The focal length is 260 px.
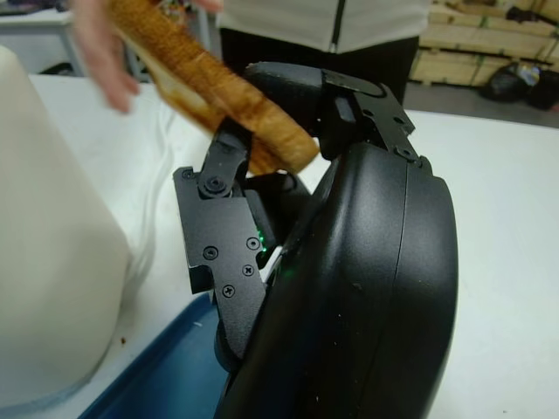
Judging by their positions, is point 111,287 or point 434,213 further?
point 111,287

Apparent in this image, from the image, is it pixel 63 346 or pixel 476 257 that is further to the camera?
pixel 476 257

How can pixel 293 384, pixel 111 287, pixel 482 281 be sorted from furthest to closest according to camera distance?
1. pixel 482 281
2. pixel 111 287
3. pixel 293 384

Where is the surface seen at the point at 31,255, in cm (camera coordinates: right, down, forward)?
(-10.2, 2.1, 11.0)

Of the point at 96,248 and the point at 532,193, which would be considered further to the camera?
the point at 532,193

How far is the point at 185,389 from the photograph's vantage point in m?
0.159

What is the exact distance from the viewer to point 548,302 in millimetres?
196

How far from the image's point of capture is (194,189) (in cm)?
8.1

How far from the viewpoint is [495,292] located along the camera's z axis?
0.660ft

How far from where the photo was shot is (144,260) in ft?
0.723

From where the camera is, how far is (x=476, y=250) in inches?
8.95

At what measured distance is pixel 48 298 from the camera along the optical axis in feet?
0.394

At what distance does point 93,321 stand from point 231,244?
0.432 ft

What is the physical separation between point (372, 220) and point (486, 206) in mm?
277

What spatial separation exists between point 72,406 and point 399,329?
0.201 meters

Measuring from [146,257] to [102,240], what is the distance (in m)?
0.061

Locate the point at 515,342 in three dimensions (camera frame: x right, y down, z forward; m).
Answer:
(0.168, 0.094, 0.177)

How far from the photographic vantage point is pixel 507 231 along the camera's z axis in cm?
24.0

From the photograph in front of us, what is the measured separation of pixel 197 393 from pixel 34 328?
9.4 cm

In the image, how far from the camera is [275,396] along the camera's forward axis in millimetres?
49

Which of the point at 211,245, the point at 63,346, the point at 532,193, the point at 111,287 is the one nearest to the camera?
the point at 211,245

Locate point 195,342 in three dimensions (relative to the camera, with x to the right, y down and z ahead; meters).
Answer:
(-0.052, 0.092, 0.178)

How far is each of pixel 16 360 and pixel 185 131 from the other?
0.951ft
